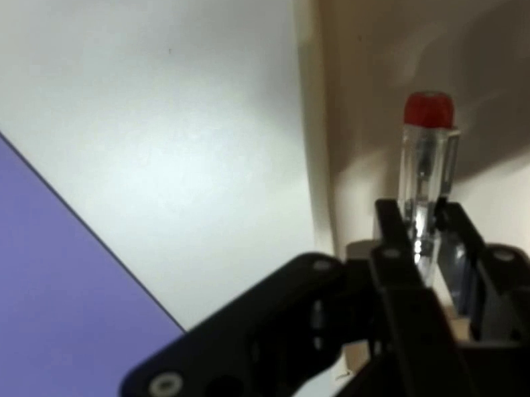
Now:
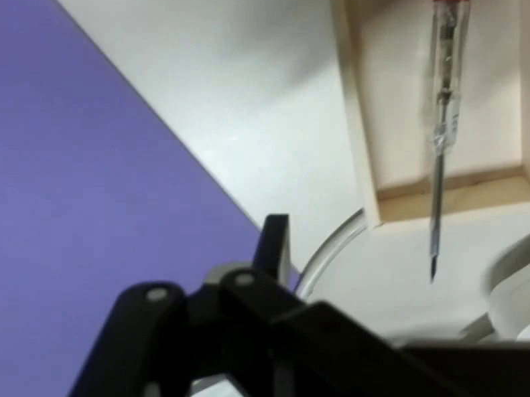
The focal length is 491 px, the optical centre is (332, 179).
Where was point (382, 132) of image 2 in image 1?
hidden
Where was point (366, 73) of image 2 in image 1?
[349, 191]
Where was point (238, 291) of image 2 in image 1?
on the gripper
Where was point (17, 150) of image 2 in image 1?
out of view
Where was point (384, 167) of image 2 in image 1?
hidden
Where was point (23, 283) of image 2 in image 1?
out of view
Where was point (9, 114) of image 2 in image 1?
out of view
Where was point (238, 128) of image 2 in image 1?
[185, 241]
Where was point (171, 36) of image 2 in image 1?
[100, 131]
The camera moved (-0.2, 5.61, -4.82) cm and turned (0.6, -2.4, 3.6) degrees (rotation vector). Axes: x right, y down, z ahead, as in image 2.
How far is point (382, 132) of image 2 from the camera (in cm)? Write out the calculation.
In image 1: hidden, so can't triangulate
Depth ~ 24.6 cm
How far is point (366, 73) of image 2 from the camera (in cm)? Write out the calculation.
In image 1: (349, 191)
Lens distortion: small
With the camera's turn undone = (349, 191) rotated by (-0.6, 2.4, -3.6) degrees = (371, 194)
Shift in y = 194 - 73 = 121 px
Pixels from centre = 194 - 179 = 15 px
Depth = (focal length * move down - pixels from centre * move ahead) / shift = (491 * 5.61 - 15 * (-4.82)) / 121 = (2754.51 - (-72.3)) / 121 = 2826.81 / 121 = 23.4 cm
